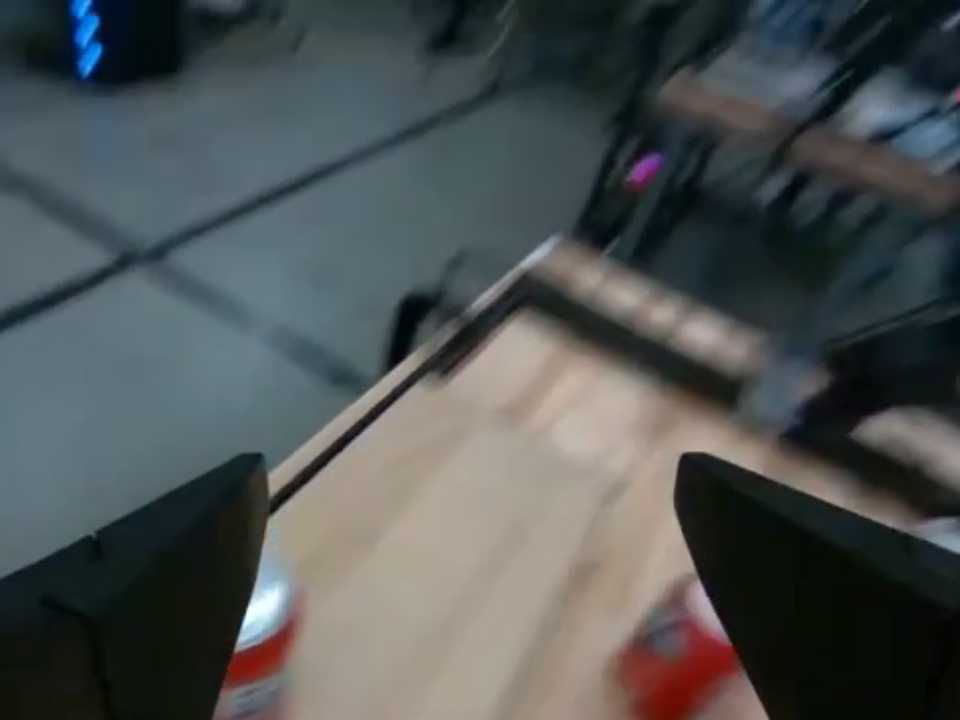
Would shoving the red canned beverage located at (674, 666) leftward bring it closer to the middle of the picture?
yes

If a robot mixed up left and right and fetched what it thought was the left one of the can located at (253, 694) and the red canned beverage located at (674, 666) in this image, which would it bring, the can located at (253, 694) or the red canned beverage located at (674, 666)?
the red canned beverage

If the robot grabbed at the view's centre and missed the can located at (253, 694), on which side of the can located at (253, 694) did that attempt land, right or left?
right

